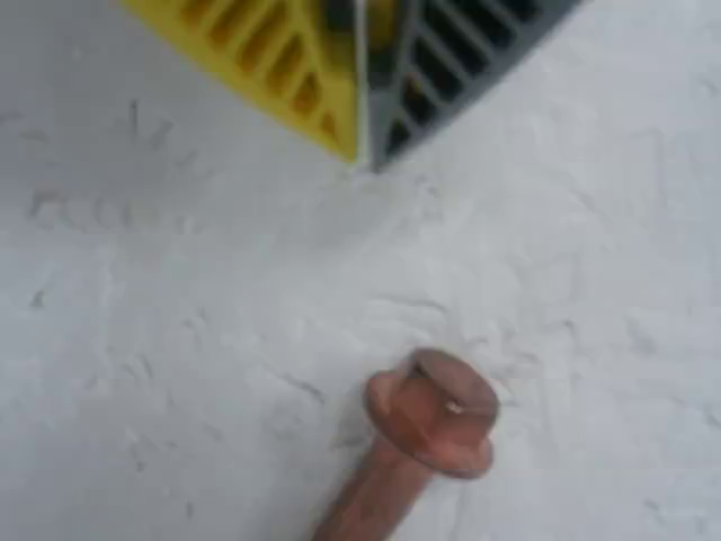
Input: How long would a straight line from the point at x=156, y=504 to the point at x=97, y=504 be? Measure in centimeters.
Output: About 1.7 centimeters, straight-line.
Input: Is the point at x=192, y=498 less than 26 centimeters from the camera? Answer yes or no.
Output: Yes
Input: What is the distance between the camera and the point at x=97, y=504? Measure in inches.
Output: It's roughly 5.8 inches from the lens.
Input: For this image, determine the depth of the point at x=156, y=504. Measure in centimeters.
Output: The camera is 14.8 centimeters from the point at x=156, y=504.
